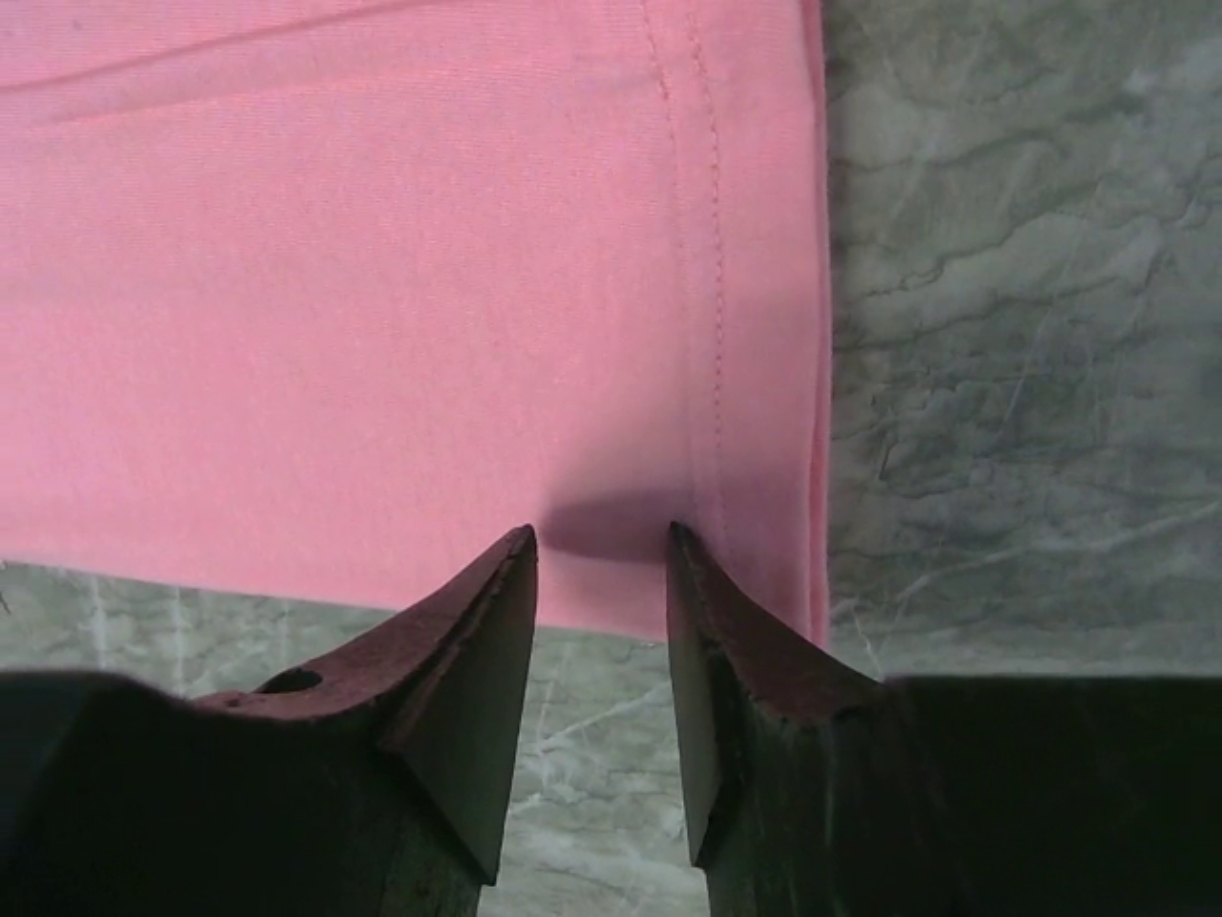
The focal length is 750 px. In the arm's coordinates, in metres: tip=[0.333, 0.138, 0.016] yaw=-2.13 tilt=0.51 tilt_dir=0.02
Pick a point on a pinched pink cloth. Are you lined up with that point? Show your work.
Pinched pink cloth: pixel (379, 285)
Where the gripper would land: (609, 532)
Error right in the picture: about -0.047 m
Error up in the picture: about 0.047 m
Picture right, in the arm's axes = (cos(yaw), sin(yaw)) = (cos(-2.13), sin(-2.13)) = (-0.531, -0.848)
Picture up, in the arm's axes = (-sin(yaw), cos(yaw)) = (0.848, -0.531)
Move = error right * picture right + error up * picture up = -0.047 * (-0.531, -0.848) + 0.047 * (0.848, -0.531) = (0.065, 0.015) m
Goal = tip + move = (0.333, 0.138) + (0.065, 0.015) = (0.398, 0.153) m
Length of the move = sqrt(0.065^2 + 0.015^2) = 0.067 m
Lined up (within 0.02 m)? 0.067 >= 0.02, so no
